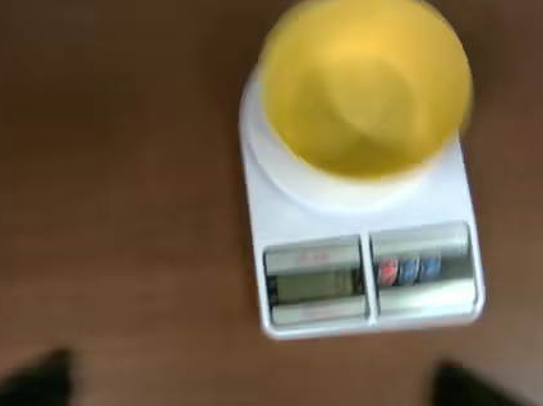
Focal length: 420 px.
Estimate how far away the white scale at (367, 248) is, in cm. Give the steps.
Actual span ≈ 15.1 cm
Edge pixels: (251, 213), (468, 188)
Span in pixels = sqrt((468 - 251)^2 + (213 - 188)^2) = 218 px
Distance = focal length * actual span / span in pixels = 420 * 15.1 / 218 = 29.1 cm
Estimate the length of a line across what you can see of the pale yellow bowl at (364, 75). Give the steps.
Actual span ≈ 11.9 cm
Edge pixels: (262, 90), (472, 90)
Span in pixels = 472 - 262 = 210 px
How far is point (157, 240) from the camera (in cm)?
32.0
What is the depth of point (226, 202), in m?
0.320
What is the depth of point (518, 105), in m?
0.315
